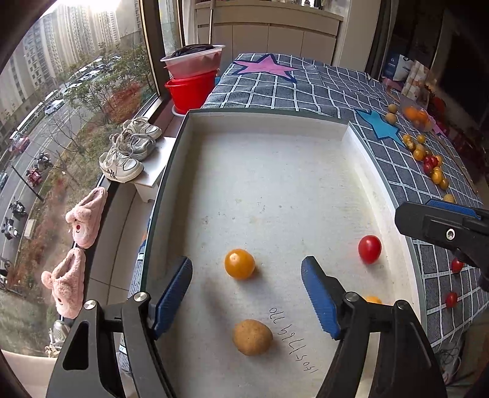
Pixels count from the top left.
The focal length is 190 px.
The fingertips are 16 mm off the work surface.
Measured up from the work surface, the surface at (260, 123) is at 15 mm.
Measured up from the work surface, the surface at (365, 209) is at 0 mm.
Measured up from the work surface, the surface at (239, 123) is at 15 mm.
